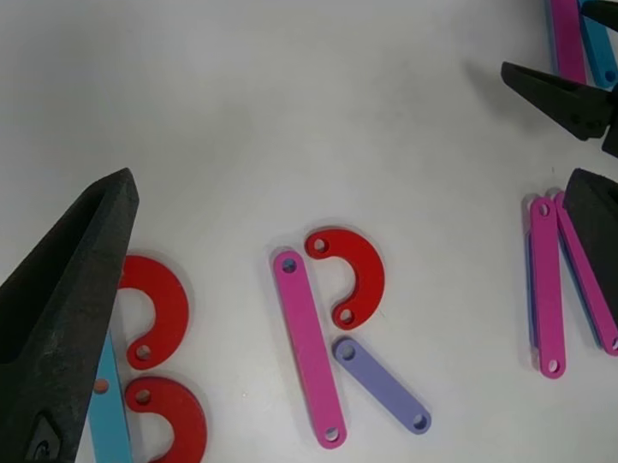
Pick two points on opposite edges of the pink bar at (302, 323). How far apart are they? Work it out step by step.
True size ≈ 13.3 cm
Endpoints: (284, 250), (334, 447)
Size in pixels = sqrt((334 - 284)^2 + (447 - 250)^2) = 203 px
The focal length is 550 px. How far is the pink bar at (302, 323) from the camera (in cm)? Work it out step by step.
Distance = focal length * true size / size in pixels = 550 * 13.3 / 203 = 36.0 cm
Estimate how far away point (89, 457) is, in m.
0.33
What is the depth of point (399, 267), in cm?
38.5
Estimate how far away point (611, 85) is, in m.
0.43
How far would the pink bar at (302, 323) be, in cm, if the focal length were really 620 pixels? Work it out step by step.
Distance = focal length * true size / size in pixels = 620 * 13.3 / 203 = 40.6 cm
